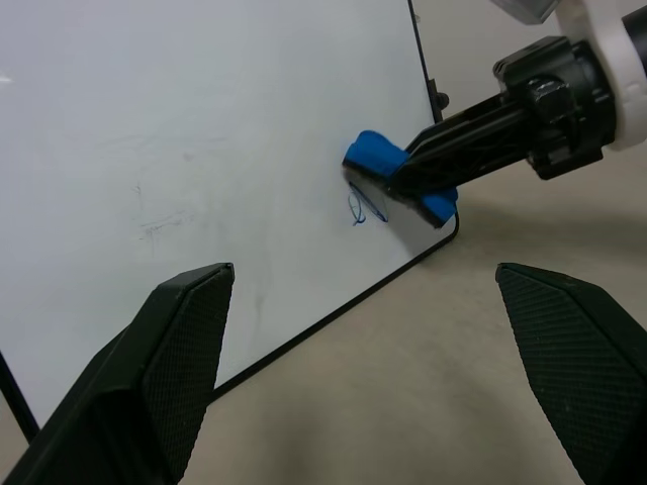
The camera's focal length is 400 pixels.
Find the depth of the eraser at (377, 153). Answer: About 215 millimetres.
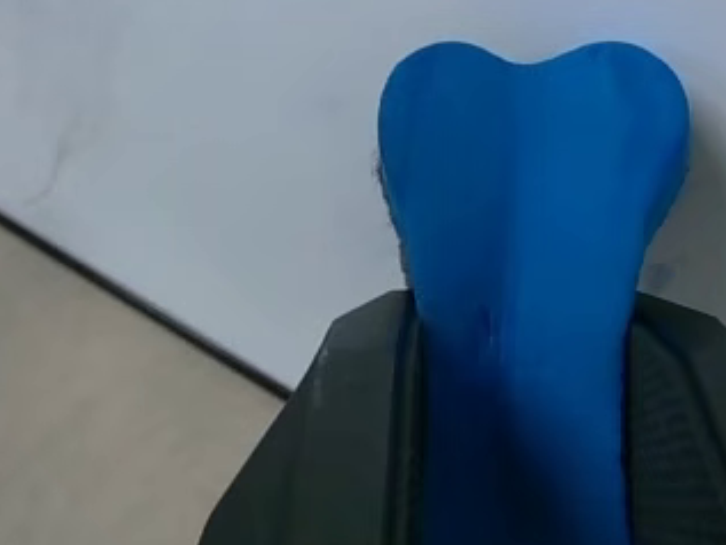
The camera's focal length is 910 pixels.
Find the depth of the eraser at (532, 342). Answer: About 88 millimetres.
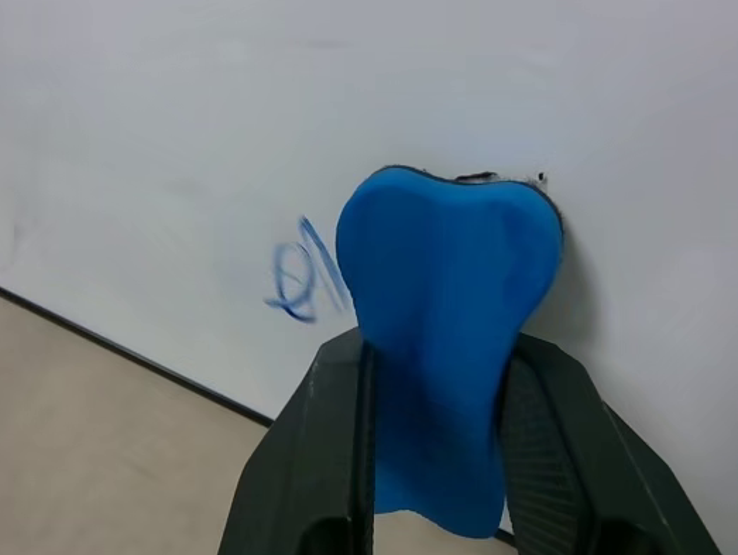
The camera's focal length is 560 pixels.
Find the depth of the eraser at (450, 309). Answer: About 82 millimetres.
